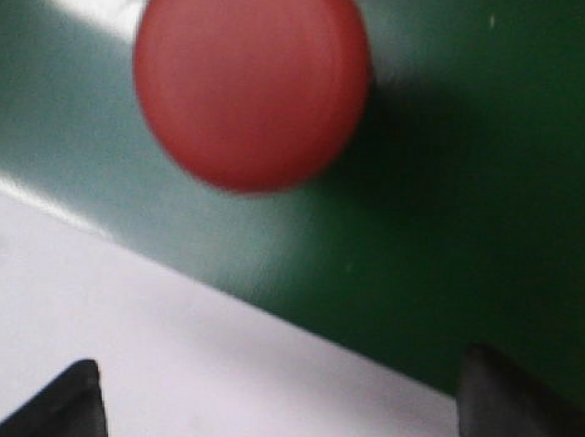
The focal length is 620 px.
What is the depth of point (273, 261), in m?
0.18
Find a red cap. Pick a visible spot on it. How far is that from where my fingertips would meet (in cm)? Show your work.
Where the fingertips would meet: pixel (291, 401), depth ≈ 11.7 cm
Red cap: pixel (252, 45), depth ≈ 8.6 cm
Ahead = object depth - fingertip depth = 8.6 - 11.7 = -3.1 cm
Right of the fingertips ≈ -0.6 cm
Down from the fingertips ≈ -5.8 cm
Straight-line distance = √(ahead² + right² + down²) = √((-3.1)² + (-0.6)² + (-5.8)²) = 6.6 cm
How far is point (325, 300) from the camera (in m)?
0.18
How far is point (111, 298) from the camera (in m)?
0.26
